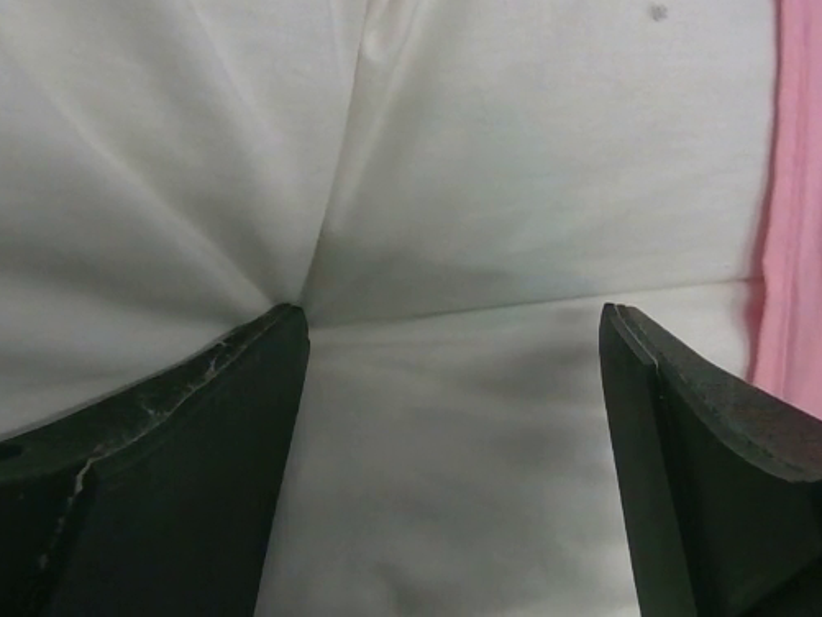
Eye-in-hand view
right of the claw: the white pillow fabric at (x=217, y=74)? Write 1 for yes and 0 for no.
0
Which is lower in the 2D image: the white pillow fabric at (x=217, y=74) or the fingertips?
the fingertips
